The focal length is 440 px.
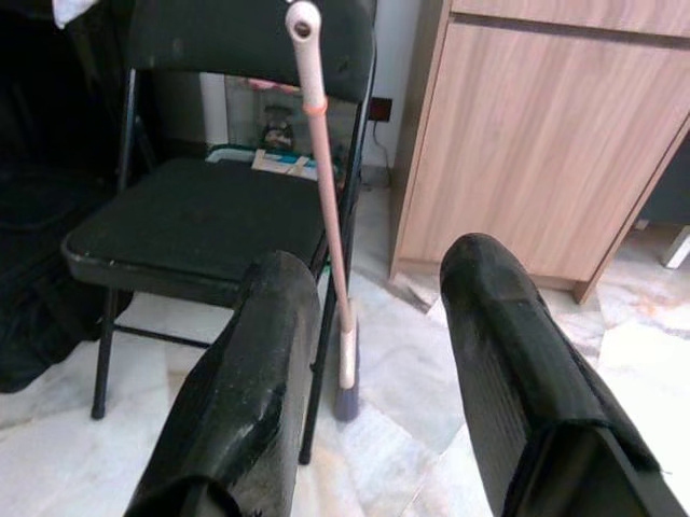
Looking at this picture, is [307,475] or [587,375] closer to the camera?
[587,375]

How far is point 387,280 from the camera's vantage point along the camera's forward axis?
1.258 metres

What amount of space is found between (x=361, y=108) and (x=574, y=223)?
2.237 ft

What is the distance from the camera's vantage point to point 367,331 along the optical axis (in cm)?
110.2

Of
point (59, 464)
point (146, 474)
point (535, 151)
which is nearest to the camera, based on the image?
point (146, 474)

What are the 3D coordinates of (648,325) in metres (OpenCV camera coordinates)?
(0.825, 0.191, 1.232)

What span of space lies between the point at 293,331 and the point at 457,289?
0.127 feet

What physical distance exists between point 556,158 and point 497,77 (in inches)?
9.61

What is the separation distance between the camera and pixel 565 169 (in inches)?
40.34

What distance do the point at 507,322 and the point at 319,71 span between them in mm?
395

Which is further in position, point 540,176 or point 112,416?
point 540,176

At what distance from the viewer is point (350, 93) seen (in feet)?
2.382

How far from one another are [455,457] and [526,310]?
2.949 feet

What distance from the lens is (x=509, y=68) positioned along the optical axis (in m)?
0.903

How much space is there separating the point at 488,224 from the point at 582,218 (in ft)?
0.742

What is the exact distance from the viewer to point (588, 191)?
1054 mm

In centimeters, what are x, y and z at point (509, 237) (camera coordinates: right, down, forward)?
(40.9, -5.2, 115.4)

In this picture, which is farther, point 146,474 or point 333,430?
point 333,430

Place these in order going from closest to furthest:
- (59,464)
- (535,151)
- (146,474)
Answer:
1. (146,474)
2. (59,464)
3. (535,151)

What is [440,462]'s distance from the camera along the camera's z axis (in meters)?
0.856

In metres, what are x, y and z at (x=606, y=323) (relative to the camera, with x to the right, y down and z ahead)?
(0.701, 0.183, 1.220)

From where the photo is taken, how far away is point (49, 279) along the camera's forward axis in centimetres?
87.6

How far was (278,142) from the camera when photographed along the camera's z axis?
4.773 feet
